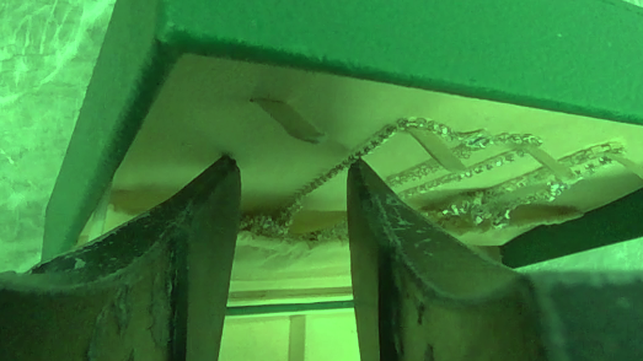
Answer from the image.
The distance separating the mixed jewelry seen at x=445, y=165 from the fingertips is 5.1cm.
